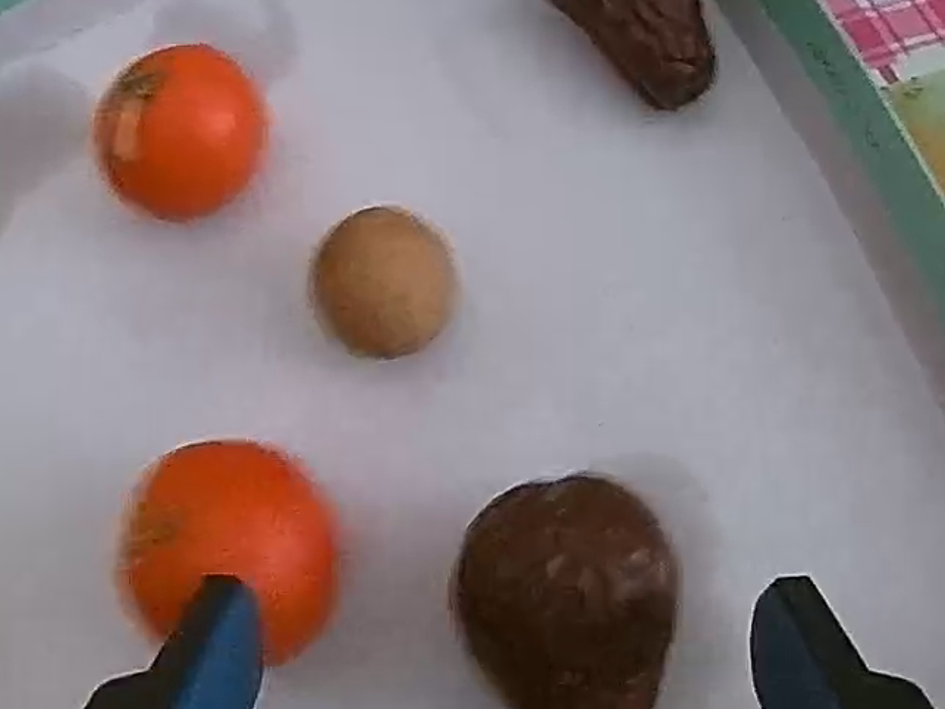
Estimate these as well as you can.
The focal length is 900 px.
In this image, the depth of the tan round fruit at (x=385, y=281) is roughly 15.3 cm.
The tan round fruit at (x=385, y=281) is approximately 2.7 cm in width.
